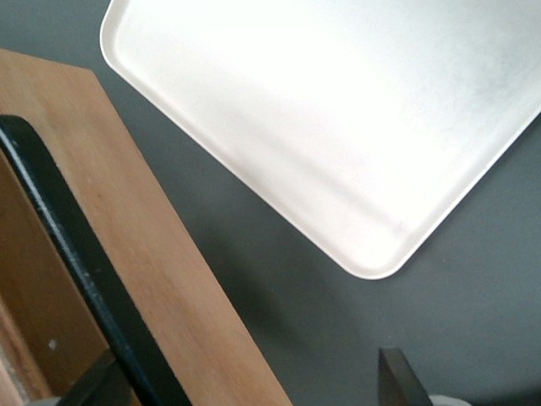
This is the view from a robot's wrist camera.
[request] Which lies at a shorter distance from the camera: the point at (147, 334) or the point at (275, 229)? Use a full sentence.
[reply] Depth-wise, of the point at (147, 334) and the point at (275, 229), the nearer is the point at (147, 334).
[request] How far from the camera would you say the handle at (63, 243) is, in inches? A rough figure will do. Use a full sentence.
[reply] Seen from the camera, the handle at (63, 243) lies at a depth of 5 inches.
[request] The point at (0, 282) vs the point at (278, 288): is the first one nearer the camera?
[reply] yes
